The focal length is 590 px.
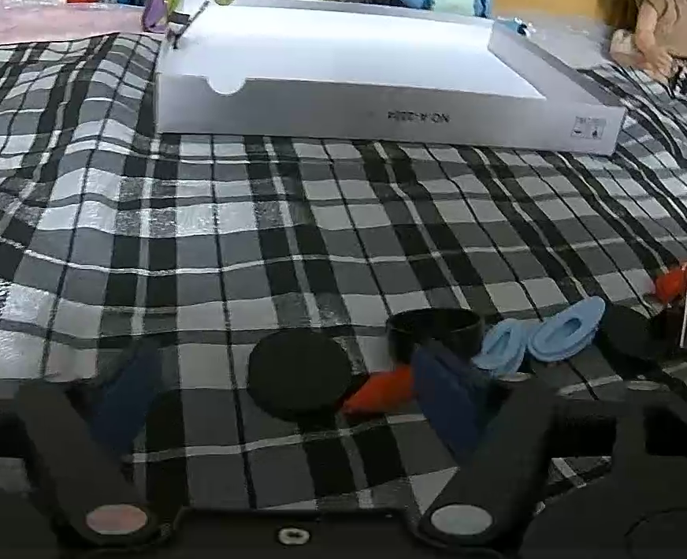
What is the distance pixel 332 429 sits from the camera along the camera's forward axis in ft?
0.569

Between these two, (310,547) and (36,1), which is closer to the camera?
(310,547)

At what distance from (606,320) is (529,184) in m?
0.116

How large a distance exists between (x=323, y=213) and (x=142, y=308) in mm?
99

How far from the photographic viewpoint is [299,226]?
0.822 ft

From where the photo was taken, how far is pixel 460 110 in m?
0.325

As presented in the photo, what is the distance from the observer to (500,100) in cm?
32.6

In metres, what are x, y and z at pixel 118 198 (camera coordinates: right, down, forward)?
(-0.100, -0.035, 0.248)

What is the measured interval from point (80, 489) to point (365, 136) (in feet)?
0.932

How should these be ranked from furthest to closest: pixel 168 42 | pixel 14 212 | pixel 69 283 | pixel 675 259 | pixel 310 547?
1. pixel 168 42
2. pixel 675 259
3. pixel 14 212
4. pixel 69 283
5. pixel 310 547

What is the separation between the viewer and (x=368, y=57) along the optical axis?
44.4cm

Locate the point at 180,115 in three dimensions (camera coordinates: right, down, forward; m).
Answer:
(-0.087, -0.087, 0.297)

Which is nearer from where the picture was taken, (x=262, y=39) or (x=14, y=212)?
(x=14, y=212)

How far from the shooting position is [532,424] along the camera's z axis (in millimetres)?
86

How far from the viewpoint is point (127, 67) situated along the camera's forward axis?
0.362m

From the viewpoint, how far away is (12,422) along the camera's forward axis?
0.078 m

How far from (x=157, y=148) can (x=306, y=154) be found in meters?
0.079

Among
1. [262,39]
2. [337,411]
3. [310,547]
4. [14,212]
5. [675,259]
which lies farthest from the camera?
[262,39]

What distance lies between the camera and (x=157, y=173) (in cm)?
26.7

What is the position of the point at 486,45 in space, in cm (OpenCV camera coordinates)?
(14.2, -22.1, 52.4)

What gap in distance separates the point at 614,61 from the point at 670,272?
0.470 metres

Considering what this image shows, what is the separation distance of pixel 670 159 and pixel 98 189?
1.215 feet

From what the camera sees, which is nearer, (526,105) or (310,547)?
(310,547)
